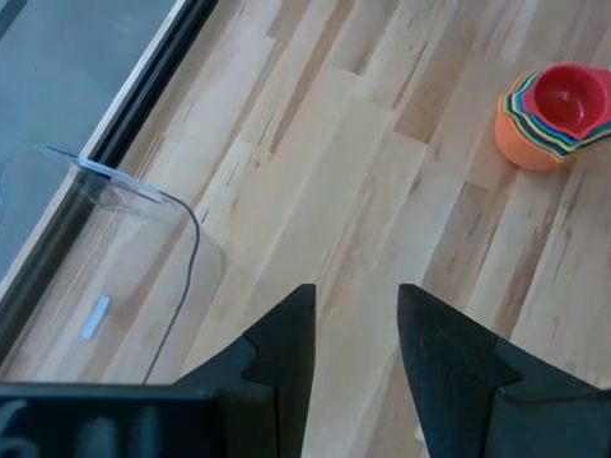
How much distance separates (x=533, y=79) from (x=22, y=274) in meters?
0.490

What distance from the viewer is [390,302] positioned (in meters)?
0.366

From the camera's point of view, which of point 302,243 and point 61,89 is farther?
point 61,89

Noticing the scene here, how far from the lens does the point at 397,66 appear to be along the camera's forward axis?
1.381 feet

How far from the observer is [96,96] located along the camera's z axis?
4.888ft

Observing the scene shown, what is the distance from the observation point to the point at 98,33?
155.7cm

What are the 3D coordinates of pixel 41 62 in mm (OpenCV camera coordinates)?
(-969, -610, 1552)

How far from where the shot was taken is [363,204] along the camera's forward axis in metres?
0.390

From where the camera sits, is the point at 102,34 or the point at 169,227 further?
the point at 102,34

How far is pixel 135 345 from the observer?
380 mm

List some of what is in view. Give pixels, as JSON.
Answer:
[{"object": "clear basket", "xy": [106, 280]}]

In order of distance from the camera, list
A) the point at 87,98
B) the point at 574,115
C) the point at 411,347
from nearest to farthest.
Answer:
the point at 411,347 → the point at 574,115 → the point at 87,98

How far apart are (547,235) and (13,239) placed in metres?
0.509

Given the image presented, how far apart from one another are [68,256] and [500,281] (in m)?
0.407

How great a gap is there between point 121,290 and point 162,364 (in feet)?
0.262

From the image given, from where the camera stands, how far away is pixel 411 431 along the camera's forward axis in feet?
1.110

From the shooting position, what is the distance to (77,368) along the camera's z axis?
380 millimetres

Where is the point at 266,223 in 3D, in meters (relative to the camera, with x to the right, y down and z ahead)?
(-0.036, -0.005, 0.395)
